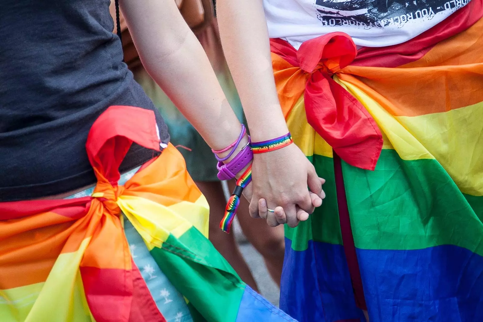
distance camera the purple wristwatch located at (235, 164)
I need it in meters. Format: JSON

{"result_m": 1.05}

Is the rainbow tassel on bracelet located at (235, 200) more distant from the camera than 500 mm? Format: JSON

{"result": true}

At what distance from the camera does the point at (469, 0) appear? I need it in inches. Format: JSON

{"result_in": 42}

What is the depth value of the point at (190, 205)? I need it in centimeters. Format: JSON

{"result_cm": 94}

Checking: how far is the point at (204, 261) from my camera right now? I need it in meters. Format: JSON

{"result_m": 0.90}

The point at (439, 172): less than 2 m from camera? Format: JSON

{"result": true}

